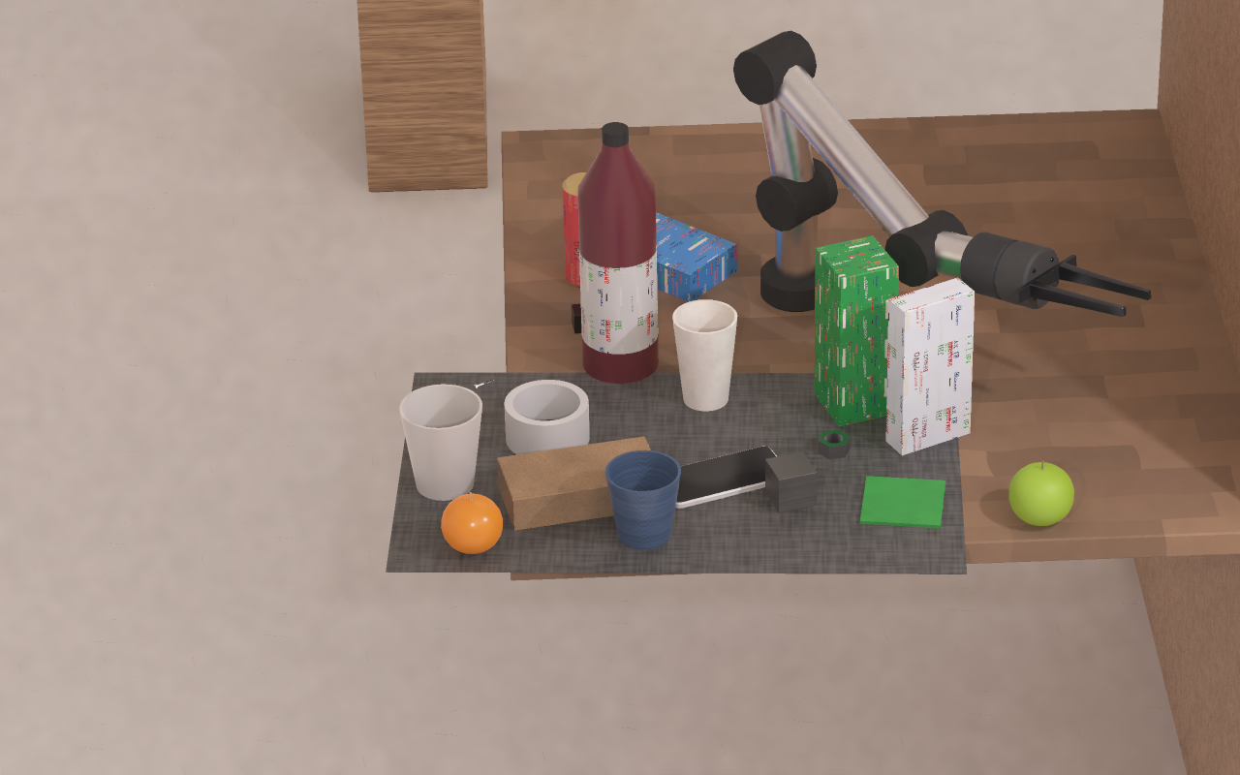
(1) Checking: how far is the cup at column 643, row 497 from my camera right now (feet)? Use a full sentence.
Solution: Seen from the camera, the cup at column 643, row 497 lies at a depth of 14.2 feet.
(2) Measure the cup at column 643, row 497 to the phone at column 723, row 477, straight line. Give it in feet. Use a full sentence.
Solution: The phone at column 723, row 477 lies at a distance from the cup at column 643, row 497 of about 0.6 feet.
(3) Is the camera closer to the spot at column 871, row 361 than to the spot at column 380, row 42? Answer yes or no.
Solution: yes
